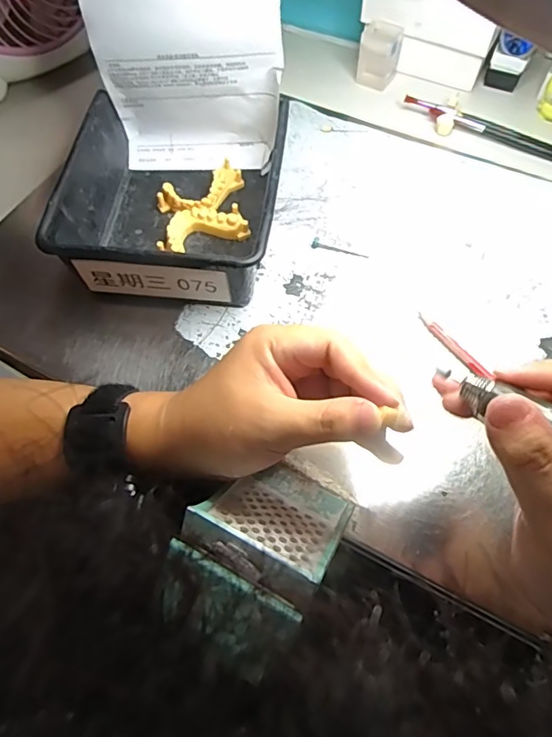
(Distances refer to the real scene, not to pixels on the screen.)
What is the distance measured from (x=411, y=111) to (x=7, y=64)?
409mm

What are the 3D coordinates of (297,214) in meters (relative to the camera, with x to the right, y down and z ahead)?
(0.019, -0.136, 0.451)

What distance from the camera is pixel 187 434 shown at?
273 millimetres

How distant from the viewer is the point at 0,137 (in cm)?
53.9

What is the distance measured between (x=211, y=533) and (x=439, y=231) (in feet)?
1.031

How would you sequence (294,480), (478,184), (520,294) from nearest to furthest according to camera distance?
(294,480), (520,294), (478,184)

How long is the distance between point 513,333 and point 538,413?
208mm

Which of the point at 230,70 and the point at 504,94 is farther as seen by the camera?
the point at 504,94

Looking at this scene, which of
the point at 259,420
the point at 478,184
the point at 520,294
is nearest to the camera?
the point at 259,420

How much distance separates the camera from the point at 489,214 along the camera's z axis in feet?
1.455

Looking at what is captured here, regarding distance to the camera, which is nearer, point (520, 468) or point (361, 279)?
point (520, 468)

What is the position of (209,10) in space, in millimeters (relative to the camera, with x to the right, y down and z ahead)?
(-49, -262, 375)

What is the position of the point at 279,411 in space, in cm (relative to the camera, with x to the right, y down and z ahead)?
(0.2, 2.2, 25.7)

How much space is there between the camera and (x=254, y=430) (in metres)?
0.258

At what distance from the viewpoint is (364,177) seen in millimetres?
473

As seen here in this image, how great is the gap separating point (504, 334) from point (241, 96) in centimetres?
28.8

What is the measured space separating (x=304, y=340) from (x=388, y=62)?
388mm

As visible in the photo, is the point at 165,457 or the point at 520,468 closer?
the point at 520,468

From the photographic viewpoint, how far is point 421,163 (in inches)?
19.02

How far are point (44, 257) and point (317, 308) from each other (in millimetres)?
228

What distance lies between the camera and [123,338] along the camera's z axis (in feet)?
1.293

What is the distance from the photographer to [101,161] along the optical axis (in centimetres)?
43.1

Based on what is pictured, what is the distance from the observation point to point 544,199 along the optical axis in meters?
0.453
